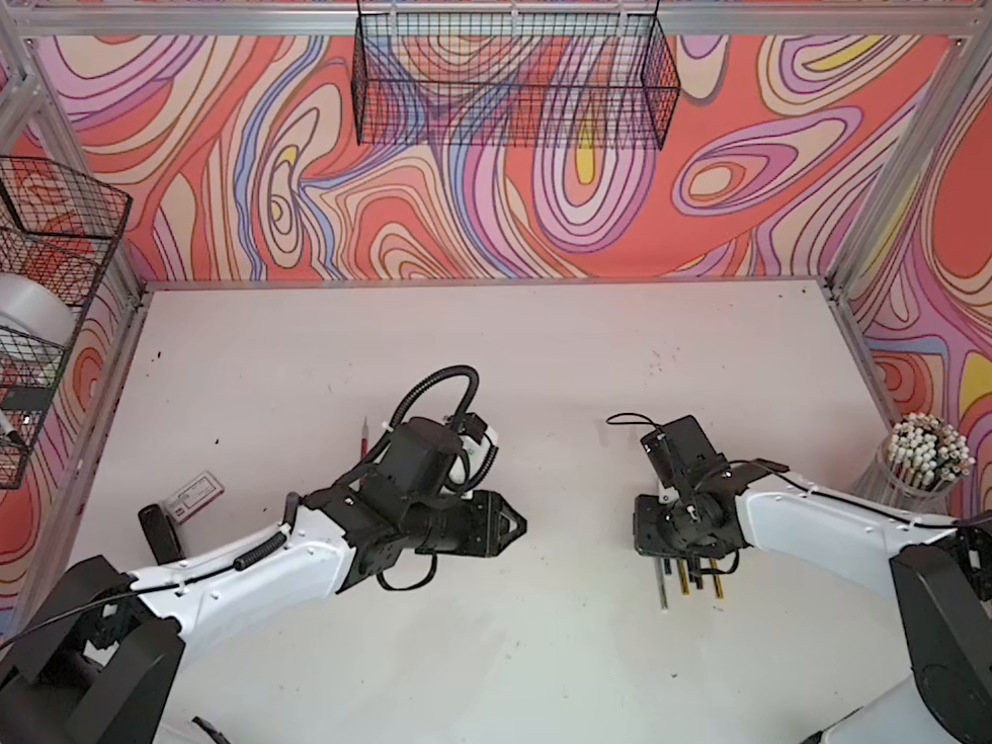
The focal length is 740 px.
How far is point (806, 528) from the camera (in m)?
0.59
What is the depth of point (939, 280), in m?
1.02
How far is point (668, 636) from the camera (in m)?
0.88
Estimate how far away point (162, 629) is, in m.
0.45
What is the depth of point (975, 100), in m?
0.96
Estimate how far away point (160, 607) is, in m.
0.47
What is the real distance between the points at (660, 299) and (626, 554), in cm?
47.7
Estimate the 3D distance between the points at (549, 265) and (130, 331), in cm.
70.1
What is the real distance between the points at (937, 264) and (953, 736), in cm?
74.5
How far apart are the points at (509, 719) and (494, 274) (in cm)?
69.2
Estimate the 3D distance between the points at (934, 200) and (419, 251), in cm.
75.7
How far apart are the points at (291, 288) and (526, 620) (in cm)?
67.7
